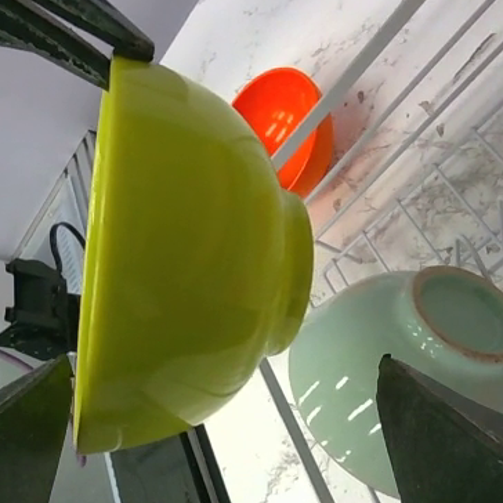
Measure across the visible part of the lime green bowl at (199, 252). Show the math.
Physical size: about 8.4 cm
Opposite edges: (184, 430), (213, 94)
Apparent size = sqrt((213 - 184)^2 + (430 - 94)^2) = 337 px
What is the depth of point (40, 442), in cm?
12.5
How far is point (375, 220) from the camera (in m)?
0.387
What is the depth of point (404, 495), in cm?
12.7
